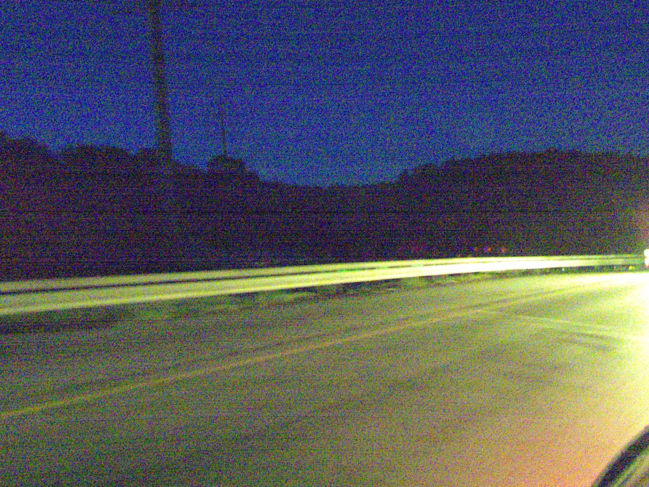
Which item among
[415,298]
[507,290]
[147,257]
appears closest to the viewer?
[415,298]

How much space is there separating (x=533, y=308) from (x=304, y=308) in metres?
5.16

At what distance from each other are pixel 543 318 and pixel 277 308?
5.48 m

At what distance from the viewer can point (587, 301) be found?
11.3 metres

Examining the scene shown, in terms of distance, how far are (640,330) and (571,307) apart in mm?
2583

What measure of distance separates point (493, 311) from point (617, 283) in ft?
31.8

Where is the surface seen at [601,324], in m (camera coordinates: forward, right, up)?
(8.24, 5.04, -1.41)

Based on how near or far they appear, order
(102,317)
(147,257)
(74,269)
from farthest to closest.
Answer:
(147,257) → (74,269) → (102,317)

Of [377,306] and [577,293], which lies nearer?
[377,306]

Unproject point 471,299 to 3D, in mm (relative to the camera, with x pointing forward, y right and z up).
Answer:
(11523, 3822, -1406)

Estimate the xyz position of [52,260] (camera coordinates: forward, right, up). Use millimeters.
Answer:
(42654, -28589, -1774)

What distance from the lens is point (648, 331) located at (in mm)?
7654

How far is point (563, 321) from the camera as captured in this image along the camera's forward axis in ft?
27.7

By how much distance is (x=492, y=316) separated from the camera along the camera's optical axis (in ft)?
29.5

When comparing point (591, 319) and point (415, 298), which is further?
point (415, 298)

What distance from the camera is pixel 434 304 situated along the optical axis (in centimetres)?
1049

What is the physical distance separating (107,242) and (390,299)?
4214 cm

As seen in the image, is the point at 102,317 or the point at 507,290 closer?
the point at 102,317

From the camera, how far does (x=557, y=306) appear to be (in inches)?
412

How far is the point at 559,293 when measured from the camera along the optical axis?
1302 centimetres

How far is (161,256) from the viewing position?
56.0 meters

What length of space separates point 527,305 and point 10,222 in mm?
89475

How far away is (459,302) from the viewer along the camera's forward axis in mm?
10971
